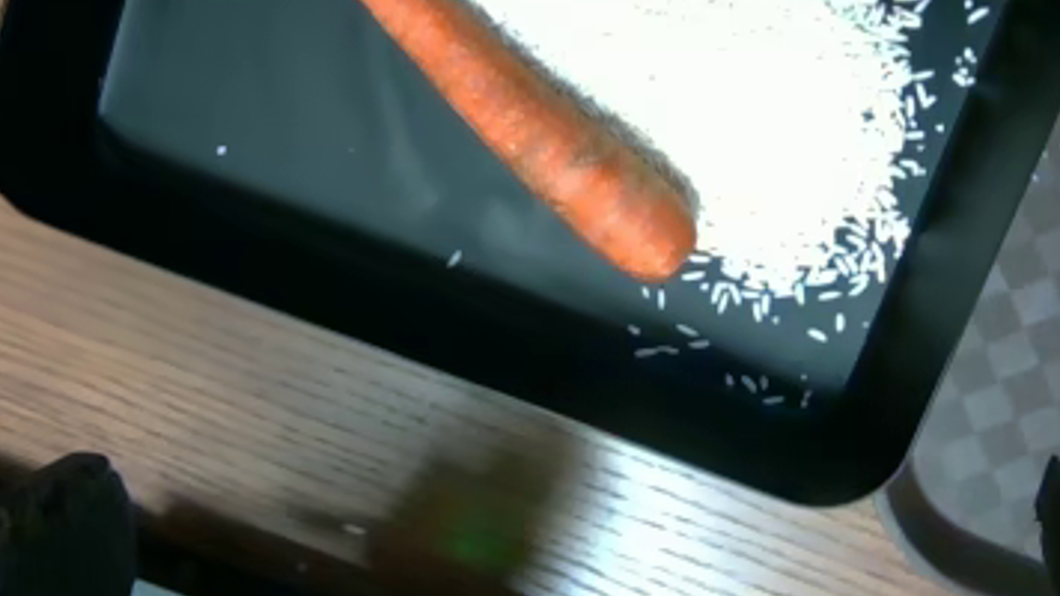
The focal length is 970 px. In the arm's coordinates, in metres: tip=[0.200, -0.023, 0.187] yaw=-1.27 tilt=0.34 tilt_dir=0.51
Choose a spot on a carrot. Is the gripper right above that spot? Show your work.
Carrot: at (608, 192)
Going straight down, the gripper lands at: (621, 205)
Gap right in the picture ≈ -0.004 m
Gap up in the picture ≈ 0.004 m
Picture right, in the arm's axes = (cos(yaw), sin(yaw)) = (cos(-1.27), sin(-1.27)) = (0.296, -0.955)
Picture up, in the arm's axes = (-sin(yaw), cos(yaw)) = (0.955, 0.296)
Move = gap right · picture right + gap up · picture up = -0.004 · (0.296, -0.955) + 0.004 · (0.955, 0.296) = (0.003, 0.005) m
Target = tip + move = (0.200, -0.023) + (0.003, 0.005) = (0.203, -0.018) m
Distance to move = √(0.003² + 0.005²) = 0.006 m
Lined up (within 0.02 m)? 0.006 < 0.02, so yes
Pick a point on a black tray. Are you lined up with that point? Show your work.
Black tray: at (198, 73)
Going straight down, the gripper lands at: (621, 205)
Gap right in the picture ≈ -0.133 m
Gap up in the picture ≈ 0.035 m
Picture right, in the arm's axes = (cos(yaw), sin(yaw)) = (cos(-1.27), sin(-1.27)) = (0.296, -0.955)
Picture up, in the arm's axes = (-sin(yaw), cos(yaw)) = (0.955, 0.296)
Move = gap right · picture right + gap up · picture up = -0.133 · (0.296, -0.955) + 0.035 · (0.955, 0.296) = (-0.006, 0.137) m
Target = tip + move = (0.200, -0.023) + (-0.006, 0.137) = (0.194, 0.114) m
Distance to move = √((-0.006)² + 0.137²) = 0.137 m
Lined up (within 0.02 m)? 0.137 ≥ 0.02, so no
